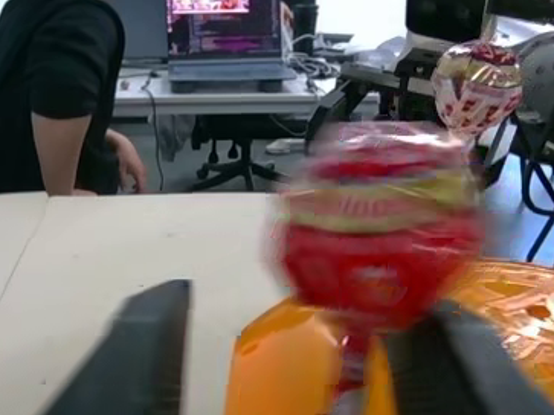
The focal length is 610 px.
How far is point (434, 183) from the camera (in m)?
0.087
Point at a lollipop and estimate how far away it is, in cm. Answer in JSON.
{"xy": [476, 80], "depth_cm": 18.3}
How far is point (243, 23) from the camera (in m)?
1.460
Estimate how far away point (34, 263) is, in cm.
60.5
